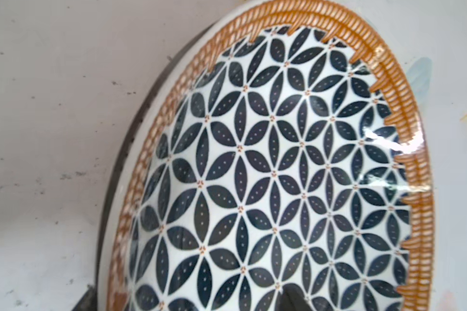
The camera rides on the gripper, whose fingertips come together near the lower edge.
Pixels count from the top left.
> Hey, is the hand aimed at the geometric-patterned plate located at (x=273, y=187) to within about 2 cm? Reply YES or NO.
NO.
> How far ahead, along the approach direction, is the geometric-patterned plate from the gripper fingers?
7.6 cm.
